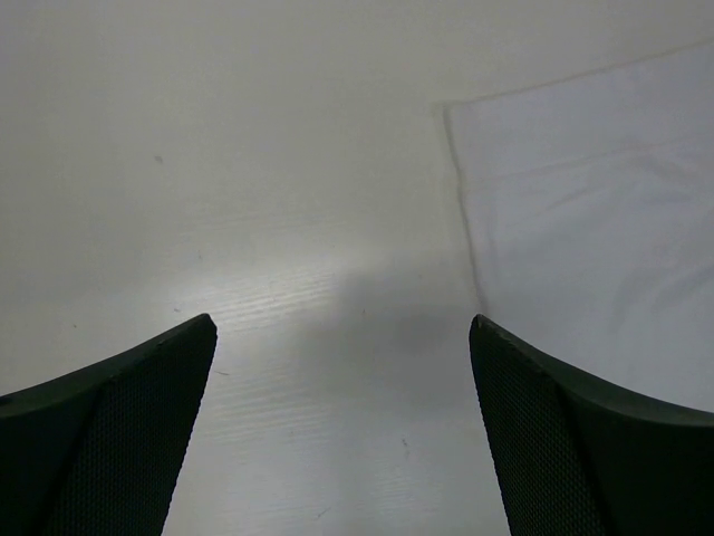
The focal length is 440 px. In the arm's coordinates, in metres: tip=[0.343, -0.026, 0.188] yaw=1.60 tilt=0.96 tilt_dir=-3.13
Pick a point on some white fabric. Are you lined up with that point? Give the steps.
White fabric: at (588, 170)
Where the gripper would land if lowered straight down: (343, 314)
Error right in the image ~ 0.191 m
Error up in the image ~ 0.114 m
Image right, in the arm's axes = (cos(yaw), sin(yaw)) = (cos(1.60), sin(1.60)) = (-0.029, 1.000)
Image up, in the arm's axes = (-sin(yaw), cos(yaw)) = (-1.000, -0.029)
Move = error right * image right + error up * image up = 0.191 * (-0.029, 1.000) + 0.114 * (-1.000, -0.029) = (-0.120, 0.188) m
New position = tip + move = (0.343, -0.026) + (-0.120, 0.188) = (0.223, 0.162) m
Distance to move = sqrt((-0.120)**2 + 0.188**2) = 0.223 m
Lined up (within 0.02 m)? 0.223 >= 0.02, so no
